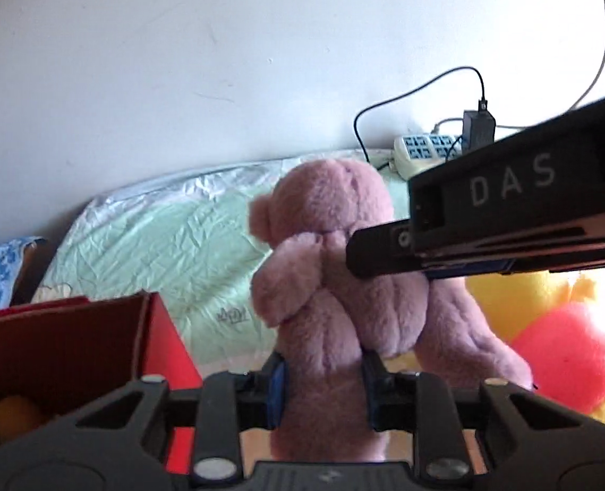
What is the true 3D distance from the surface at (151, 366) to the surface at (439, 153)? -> 49.1 cm.
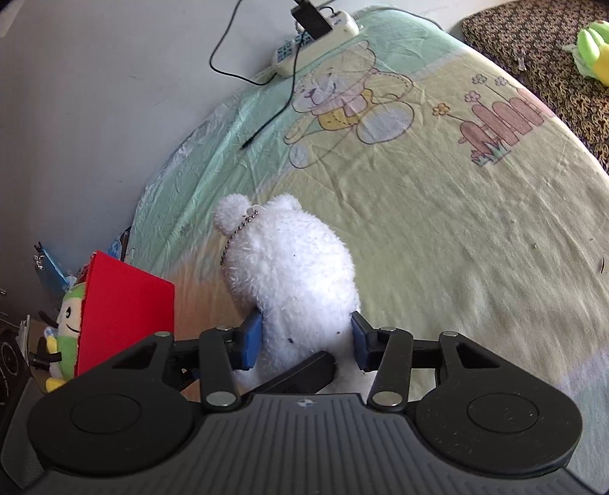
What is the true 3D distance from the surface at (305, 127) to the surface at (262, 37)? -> 30.4 cm.
